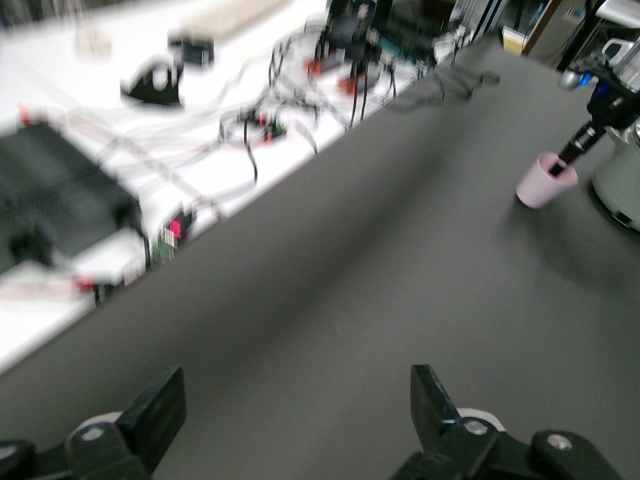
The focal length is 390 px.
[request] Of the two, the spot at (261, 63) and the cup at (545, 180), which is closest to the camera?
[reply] The closer one is the cup at (545, 180).
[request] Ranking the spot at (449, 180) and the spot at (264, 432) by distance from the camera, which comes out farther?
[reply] The spot at (449, 180), I'd say.
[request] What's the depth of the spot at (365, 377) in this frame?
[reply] The camera is 0.483 m from the spot at (365, 377).
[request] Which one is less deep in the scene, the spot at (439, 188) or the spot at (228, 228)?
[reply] The spot at (228, 228) sits closer.
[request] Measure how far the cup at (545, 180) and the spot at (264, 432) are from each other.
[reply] 0.628 m
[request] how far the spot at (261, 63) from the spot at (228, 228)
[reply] Just about 0.537 m.
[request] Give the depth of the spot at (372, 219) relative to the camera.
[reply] It's roughly 0.658 m from the lens.
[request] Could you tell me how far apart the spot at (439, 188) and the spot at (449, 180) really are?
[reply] roughly 0.036 m
